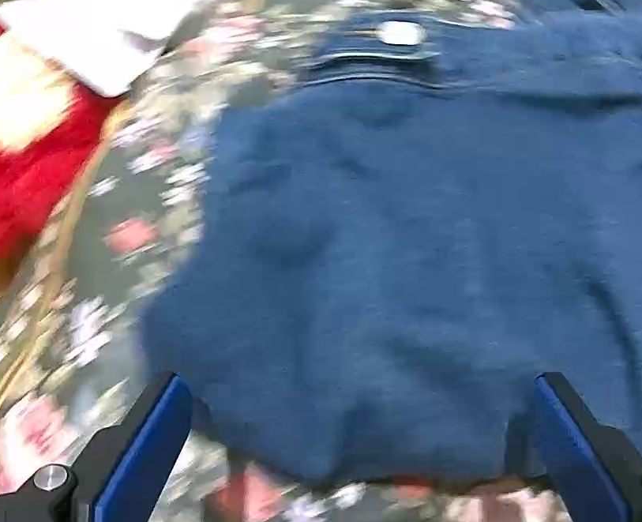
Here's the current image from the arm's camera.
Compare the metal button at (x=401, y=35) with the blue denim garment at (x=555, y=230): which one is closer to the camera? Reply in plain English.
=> The blue denim garment is closer.
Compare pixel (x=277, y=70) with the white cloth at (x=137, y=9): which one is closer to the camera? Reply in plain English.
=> Pixel (x=277, y=70) is closer.
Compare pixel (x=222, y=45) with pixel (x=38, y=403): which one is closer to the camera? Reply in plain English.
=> Pixel (x=38, y=403) is closer.
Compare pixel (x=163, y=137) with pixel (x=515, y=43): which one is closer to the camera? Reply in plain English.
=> Pixel (x=515, y=43) is closer.
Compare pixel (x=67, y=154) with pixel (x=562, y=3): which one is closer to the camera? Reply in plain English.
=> Pixel (x=562, y=3) is closer.
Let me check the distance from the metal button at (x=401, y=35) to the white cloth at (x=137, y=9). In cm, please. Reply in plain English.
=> Close to 30.1 centimetres.
